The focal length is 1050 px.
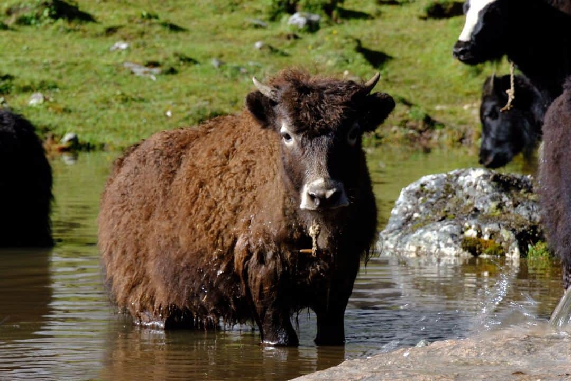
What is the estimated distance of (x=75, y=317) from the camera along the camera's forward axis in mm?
7918

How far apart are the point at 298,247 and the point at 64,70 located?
20864mm

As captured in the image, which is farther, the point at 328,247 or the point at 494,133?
the point at 494,133

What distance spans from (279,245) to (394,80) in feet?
74.3

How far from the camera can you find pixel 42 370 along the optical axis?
6160 mm

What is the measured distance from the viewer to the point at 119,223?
7.88 meters

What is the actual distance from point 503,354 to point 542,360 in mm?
201

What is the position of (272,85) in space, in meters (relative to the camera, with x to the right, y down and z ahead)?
(-0.08, -0.67, 6.78)

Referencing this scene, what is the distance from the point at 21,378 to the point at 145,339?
1344 mm

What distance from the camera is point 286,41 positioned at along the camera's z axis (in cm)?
3031

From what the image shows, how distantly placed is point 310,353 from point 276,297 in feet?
1.35

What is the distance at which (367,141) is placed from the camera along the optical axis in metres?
25.3

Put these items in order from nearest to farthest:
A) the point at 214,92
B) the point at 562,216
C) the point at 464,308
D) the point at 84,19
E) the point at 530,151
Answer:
the point at 562,216
the point at 464,308
the point at 530,151
the point at 214,92
the point at 84,19

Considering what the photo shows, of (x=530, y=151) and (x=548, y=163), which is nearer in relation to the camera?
(x=548, y=163)

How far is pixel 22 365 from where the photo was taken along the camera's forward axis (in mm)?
6289

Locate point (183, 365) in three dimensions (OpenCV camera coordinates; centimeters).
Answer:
(-61, 105, 630)

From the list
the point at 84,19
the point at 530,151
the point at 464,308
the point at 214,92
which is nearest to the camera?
the point at 464,308

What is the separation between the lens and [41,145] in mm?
12672

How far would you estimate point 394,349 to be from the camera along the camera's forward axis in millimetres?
6707

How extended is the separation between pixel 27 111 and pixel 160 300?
17290 millimetres

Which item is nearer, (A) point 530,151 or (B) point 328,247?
(B) point 328,247

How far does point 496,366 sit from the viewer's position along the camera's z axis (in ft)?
15.8

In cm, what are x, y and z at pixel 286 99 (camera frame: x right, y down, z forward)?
(1, -57, 657)
